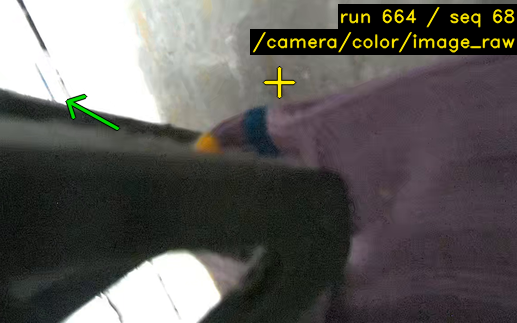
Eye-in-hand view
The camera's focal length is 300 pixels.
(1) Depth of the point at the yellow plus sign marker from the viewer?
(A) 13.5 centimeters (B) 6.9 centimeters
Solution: B
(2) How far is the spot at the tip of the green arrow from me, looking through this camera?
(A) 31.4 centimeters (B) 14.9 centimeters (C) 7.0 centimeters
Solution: B
